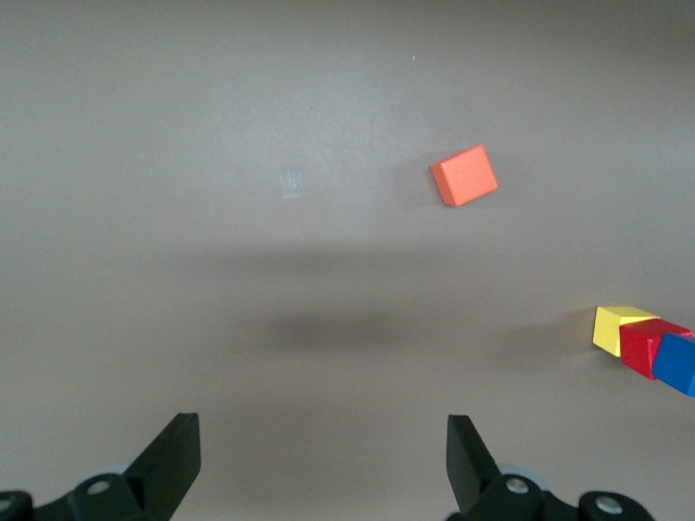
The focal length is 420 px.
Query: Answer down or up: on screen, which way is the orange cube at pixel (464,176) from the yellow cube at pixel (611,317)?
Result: up
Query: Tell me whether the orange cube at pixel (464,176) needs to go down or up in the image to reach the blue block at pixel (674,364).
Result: down
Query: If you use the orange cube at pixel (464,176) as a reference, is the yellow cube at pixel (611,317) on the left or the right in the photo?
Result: right
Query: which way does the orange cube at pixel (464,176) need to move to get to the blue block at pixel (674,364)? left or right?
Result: right
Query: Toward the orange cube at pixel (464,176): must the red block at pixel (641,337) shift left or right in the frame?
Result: left
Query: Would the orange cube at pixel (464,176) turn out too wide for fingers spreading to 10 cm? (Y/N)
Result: N
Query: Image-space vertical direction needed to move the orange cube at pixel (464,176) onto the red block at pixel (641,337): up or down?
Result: down
